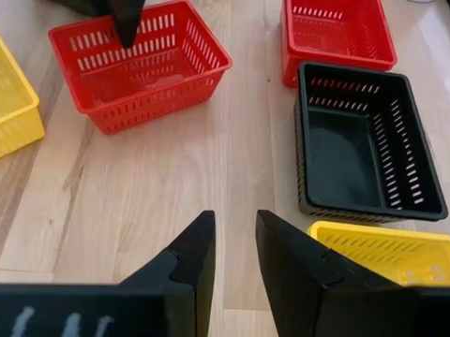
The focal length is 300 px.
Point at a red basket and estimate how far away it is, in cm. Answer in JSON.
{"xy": [334, 31], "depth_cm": 40.6}
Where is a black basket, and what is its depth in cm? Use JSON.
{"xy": [367, 178], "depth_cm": 30.7}
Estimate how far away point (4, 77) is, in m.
0.325
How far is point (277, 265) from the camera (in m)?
0.082
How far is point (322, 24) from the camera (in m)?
0.410
